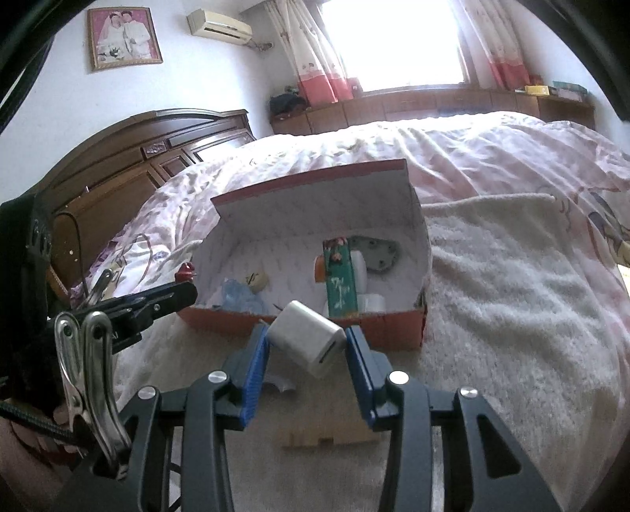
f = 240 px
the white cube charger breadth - 1.3 in
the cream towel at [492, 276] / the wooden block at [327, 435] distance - 8.0 in
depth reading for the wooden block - 5.4 in
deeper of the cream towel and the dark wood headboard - The dark wood headboard
